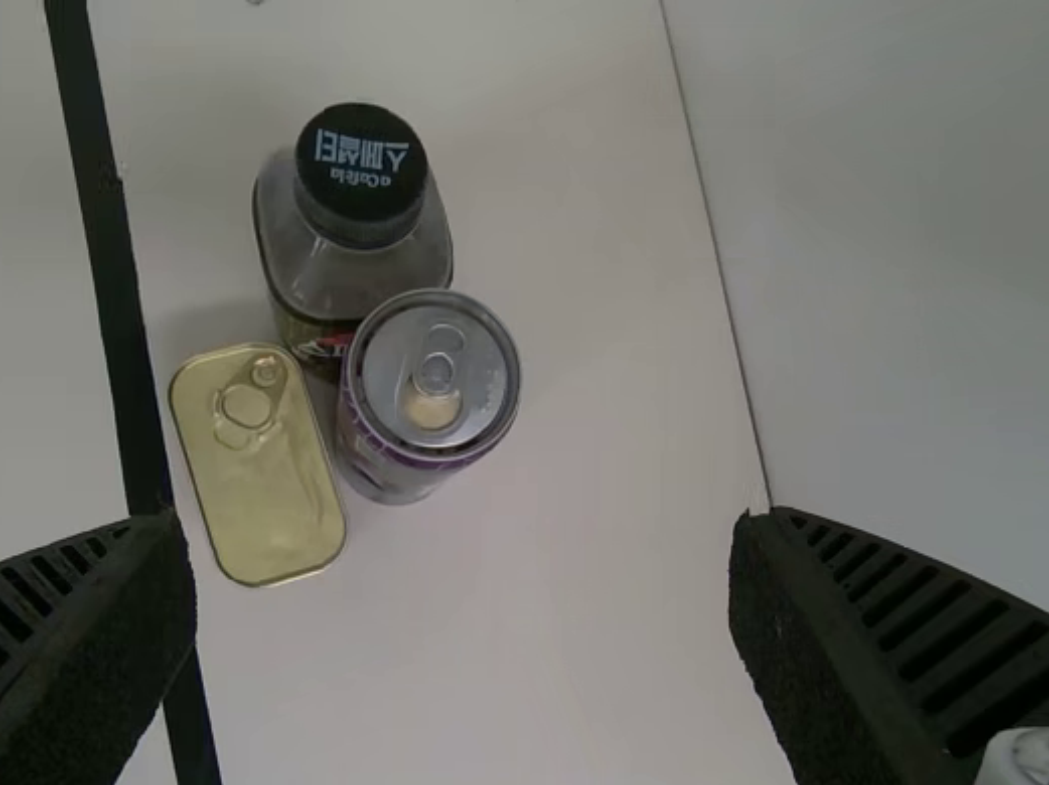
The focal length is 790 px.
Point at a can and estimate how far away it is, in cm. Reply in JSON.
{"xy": [242, 407], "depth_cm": 33.2}
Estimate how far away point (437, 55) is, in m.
0.420
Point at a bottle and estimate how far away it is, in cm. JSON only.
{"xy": [349, 212], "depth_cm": 23.1}
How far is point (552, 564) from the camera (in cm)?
40.5
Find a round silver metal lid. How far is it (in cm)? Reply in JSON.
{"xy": [433, 367], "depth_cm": 24.5}
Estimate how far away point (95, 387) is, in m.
0.362
